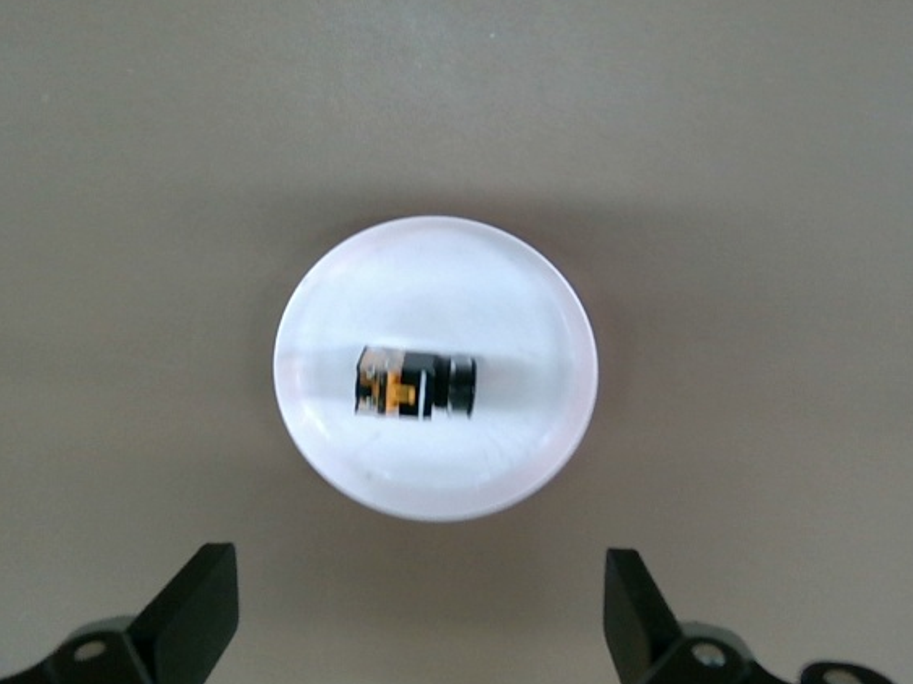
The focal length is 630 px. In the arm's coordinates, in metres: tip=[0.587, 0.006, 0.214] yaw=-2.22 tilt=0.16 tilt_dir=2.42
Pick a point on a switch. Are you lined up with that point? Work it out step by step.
Switch: pixel (412, 386)
Spot straight below the gripper: (449, 337)
Gap right in the image ≈ -0.020 m
Gap up in the image ≈ -0.017 m
Image right, in the arm's axes = (cos(yaw), sin(yaw)) = (cos(-2.22), sin(-2.22)) = (-0.605, -0.797)
Image up, in the arm's axes = (-sin(yaw), cos(yaw)) = (0.797, -0.605)
Move = gap right · image right + gap up · image up = -0.020 · (-0.605, -0.797) + (-0.017) · (0.797, -0.605) = (-0.001, 0.026) m
Target = tip + move = (0.587, 0.006) + (-0.001, 0.026) = (0.586, 0.032) m
Distance to move = √((-0.001)² + 0.026²) = 0.026 m
Lined up (within 0.02 m)? 0.026 ≥ 0.02, so no
